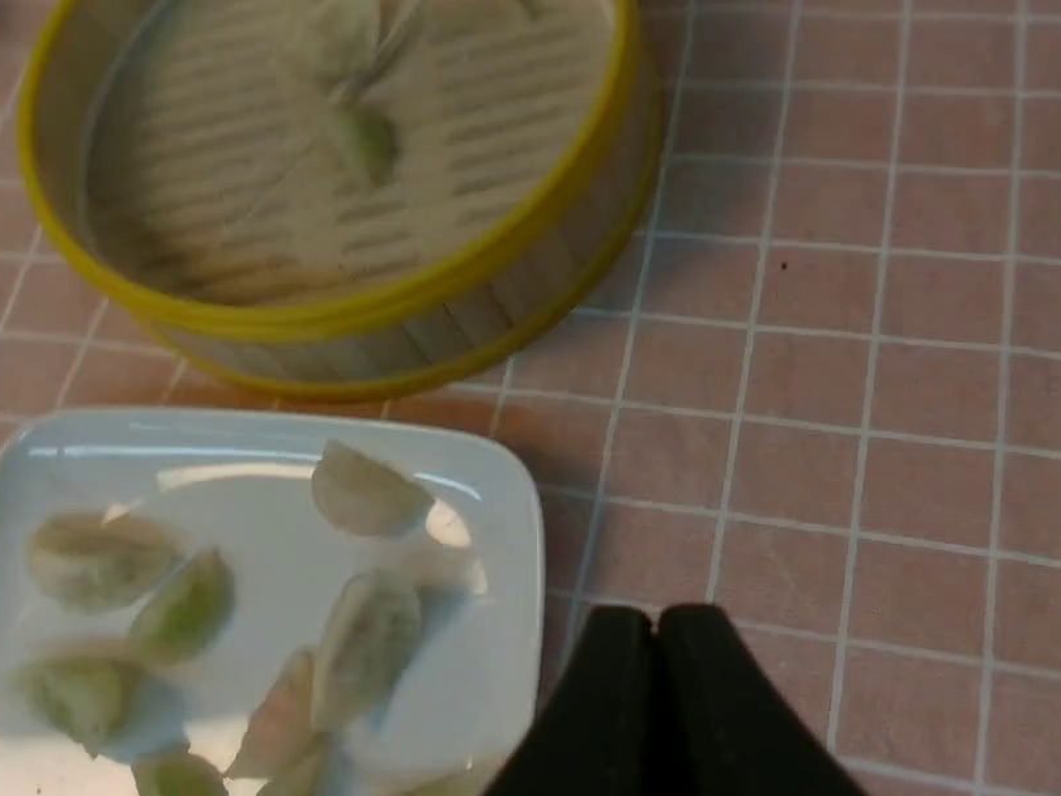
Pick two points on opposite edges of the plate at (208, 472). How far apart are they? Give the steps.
Real size ≈ 13.5 cm
Edges: (205, 411), (205, 757)
Apparent size = 757 − 411 = 346 px
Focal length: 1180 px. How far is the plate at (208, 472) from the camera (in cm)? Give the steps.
Distance = focal length × real size ÷ apparent size = 1180 × 13.5 ÷ 346 = 46.0 cm
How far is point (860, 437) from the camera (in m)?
0.46
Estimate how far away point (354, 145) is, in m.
0.50
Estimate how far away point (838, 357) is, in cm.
47.1
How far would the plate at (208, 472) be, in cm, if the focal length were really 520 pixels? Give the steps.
Distance = focal length × real size ÷ apparent size = 520 × 13.5 ÷ 346 = 20.3 cm
